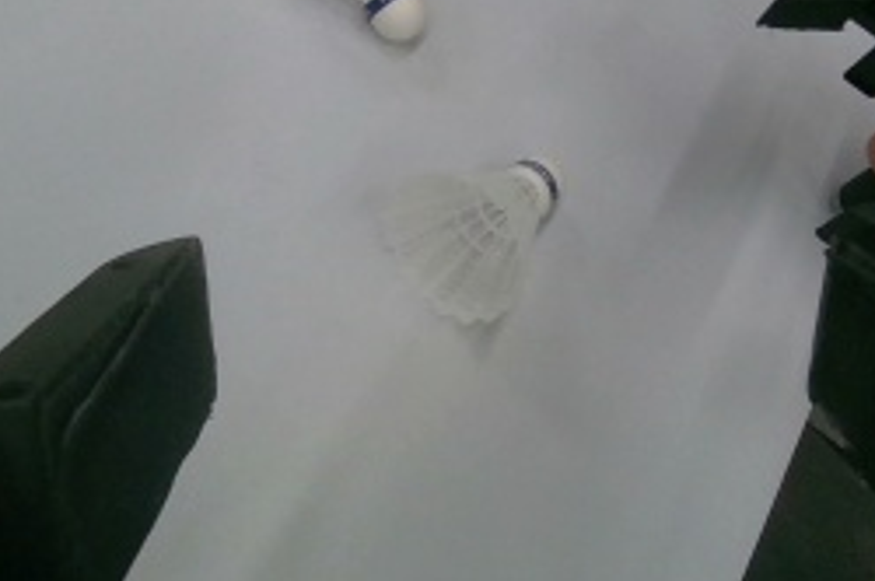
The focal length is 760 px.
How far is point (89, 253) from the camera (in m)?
0.27
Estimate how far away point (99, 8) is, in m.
0.31
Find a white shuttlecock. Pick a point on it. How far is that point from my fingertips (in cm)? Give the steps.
Where the fingertips would meet: at (503, 281), depth ~ 11.4 cm
White shuttlecock: at (460, 222), depth ~ 32.7 cm
Forward = object depth - fingertip depth = 32.7 - 11.4 = 21.3 cm
Right of the fingertips ~ 0.0 cm
Down from the fingertips ~ -1.1 cm
Total distance = sqrt(forward**2 + right**2 + down**2) = sqrt(21.3**2 + 0.0**2 + (-1.1)**2) = 21.3 cm
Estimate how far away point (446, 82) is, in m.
0.35
